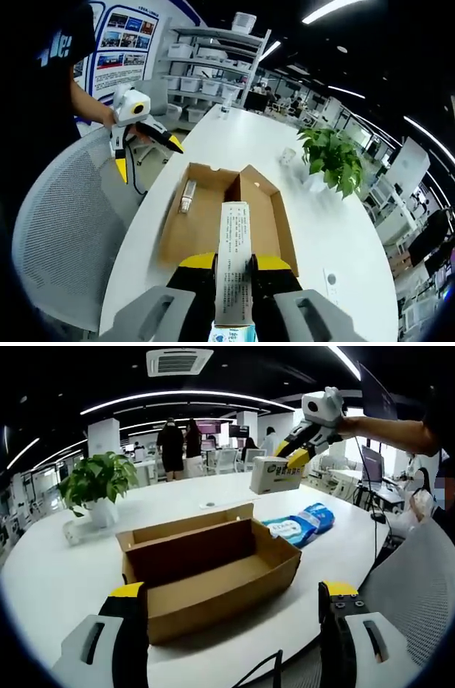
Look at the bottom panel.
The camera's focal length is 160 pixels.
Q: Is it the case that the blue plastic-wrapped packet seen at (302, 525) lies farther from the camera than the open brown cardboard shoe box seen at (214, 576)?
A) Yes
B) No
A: A
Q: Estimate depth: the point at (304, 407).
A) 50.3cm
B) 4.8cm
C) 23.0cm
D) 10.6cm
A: C
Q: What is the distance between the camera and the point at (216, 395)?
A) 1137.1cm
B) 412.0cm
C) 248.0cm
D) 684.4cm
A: B
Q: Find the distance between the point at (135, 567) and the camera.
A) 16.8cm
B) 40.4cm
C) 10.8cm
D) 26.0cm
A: D
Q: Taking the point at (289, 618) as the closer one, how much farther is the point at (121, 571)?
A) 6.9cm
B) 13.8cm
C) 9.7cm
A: C
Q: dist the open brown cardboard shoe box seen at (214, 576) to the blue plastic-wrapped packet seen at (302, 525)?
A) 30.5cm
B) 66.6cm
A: A
